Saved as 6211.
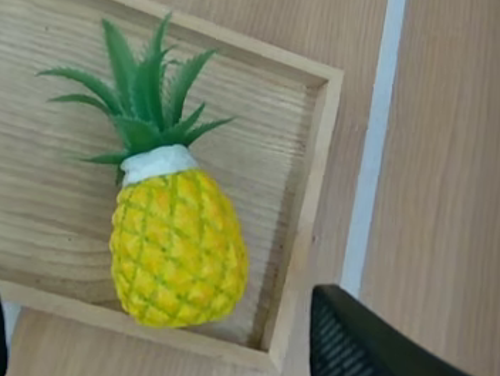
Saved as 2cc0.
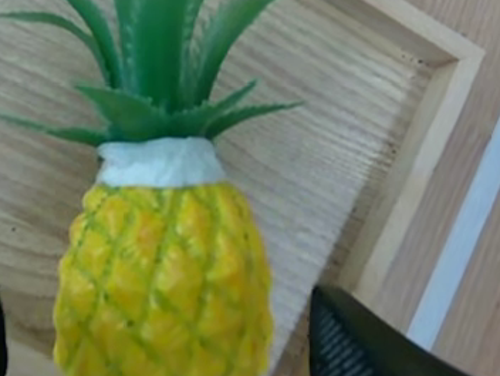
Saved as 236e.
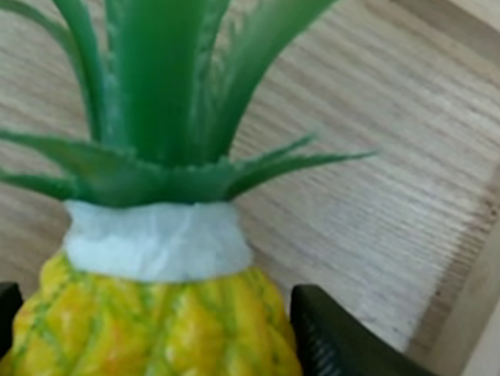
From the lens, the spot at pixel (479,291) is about 13.9 centimetres away.
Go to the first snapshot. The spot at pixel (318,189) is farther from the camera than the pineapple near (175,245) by 6.6 centimetres.
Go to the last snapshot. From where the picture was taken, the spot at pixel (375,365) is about 8.4 centimetres away.
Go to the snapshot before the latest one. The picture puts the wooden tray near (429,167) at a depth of 18.5 centimetres.
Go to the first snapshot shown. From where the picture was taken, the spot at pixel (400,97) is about 33.3 centimetres away.
